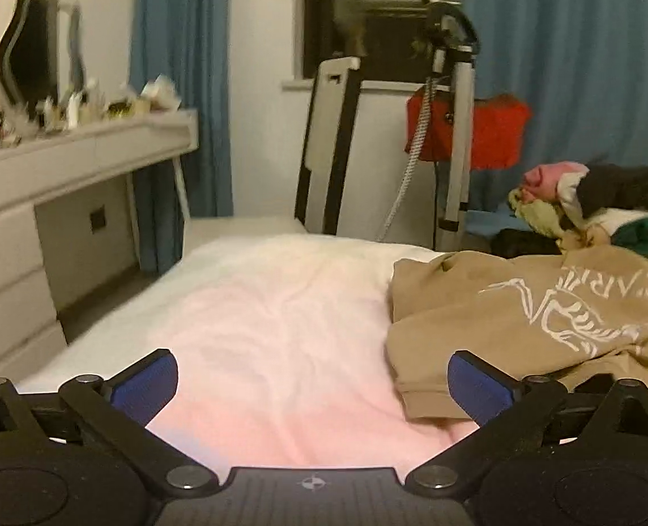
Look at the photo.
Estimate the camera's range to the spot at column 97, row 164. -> 107.0cm
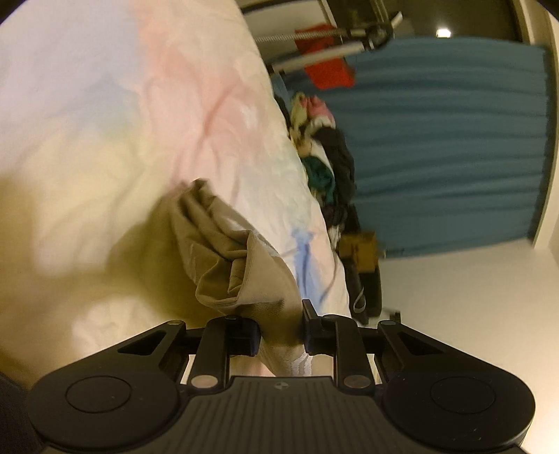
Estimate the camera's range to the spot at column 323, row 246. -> 77.8cm
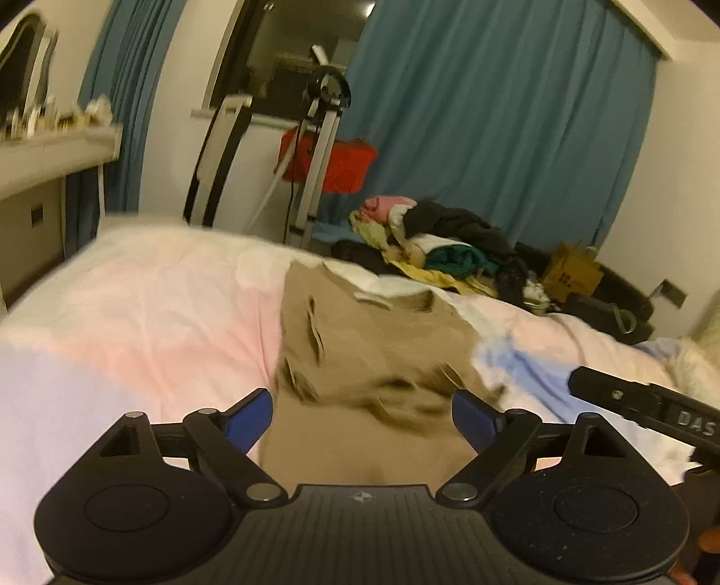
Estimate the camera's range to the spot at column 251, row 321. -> 32.9cm
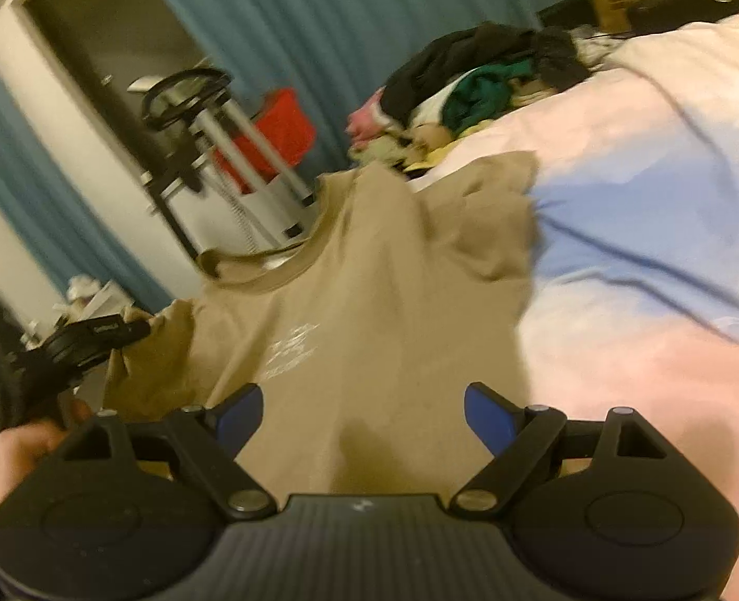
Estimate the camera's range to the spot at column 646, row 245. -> 18.3cm
